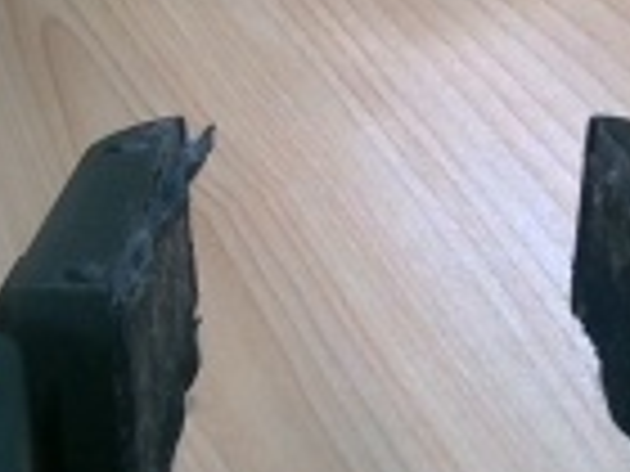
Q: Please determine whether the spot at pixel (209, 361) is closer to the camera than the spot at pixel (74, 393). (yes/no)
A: no
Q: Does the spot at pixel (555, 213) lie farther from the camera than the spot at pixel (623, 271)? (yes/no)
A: yes
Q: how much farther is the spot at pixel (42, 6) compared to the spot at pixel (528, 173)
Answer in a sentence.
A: Seen from the camera, the spot at pixel (42, 6) lies further off than the spot at pixel (528, 173) by about 5.2 cm.
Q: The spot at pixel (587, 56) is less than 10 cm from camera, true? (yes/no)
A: no
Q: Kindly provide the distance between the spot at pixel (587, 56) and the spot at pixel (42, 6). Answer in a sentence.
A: The 3D distance between the spot at pixel (587, 56) and the spot at pixel (42, 6) comes to 14.5 cm.
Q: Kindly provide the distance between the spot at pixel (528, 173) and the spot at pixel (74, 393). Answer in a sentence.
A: As the crow flies, the spot at pixel (528, 173) to the spot at pixel (74, 393) is 15.2 cm.
